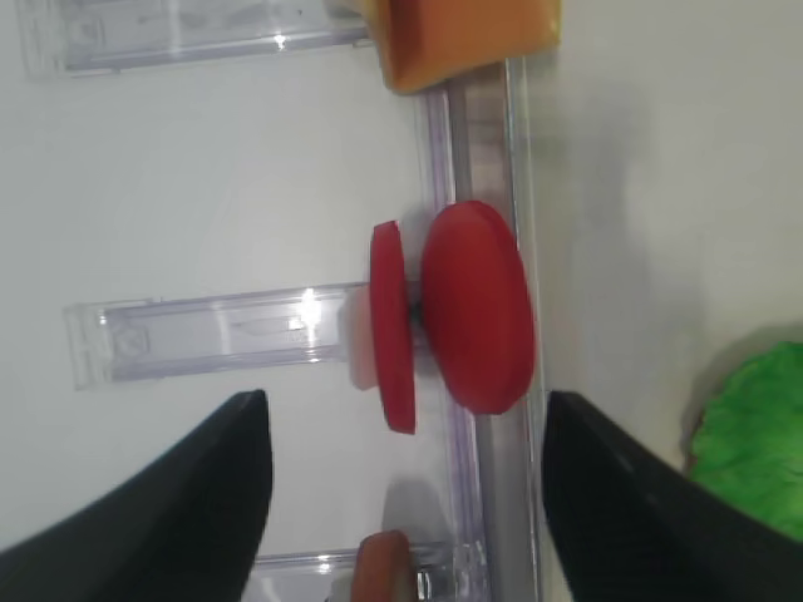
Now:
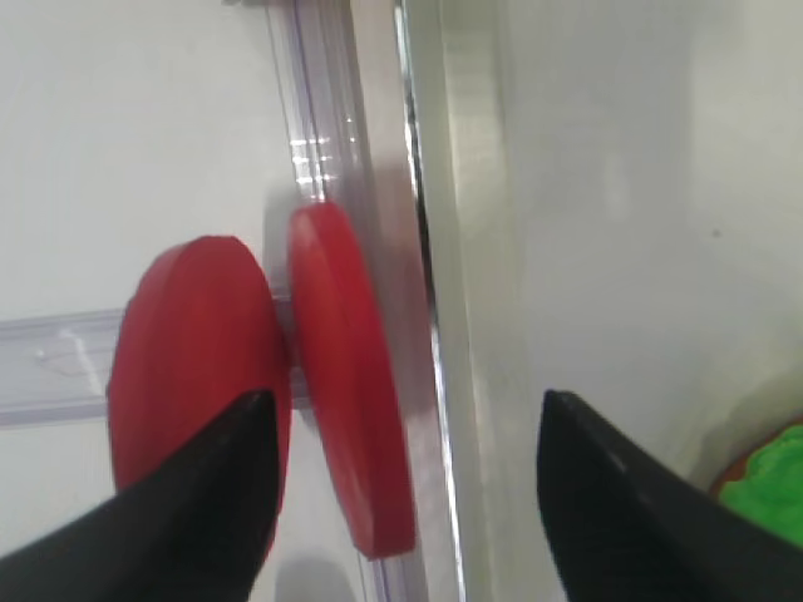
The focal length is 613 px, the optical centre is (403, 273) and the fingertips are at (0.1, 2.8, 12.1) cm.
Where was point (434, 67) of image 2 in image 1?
[523, 148]
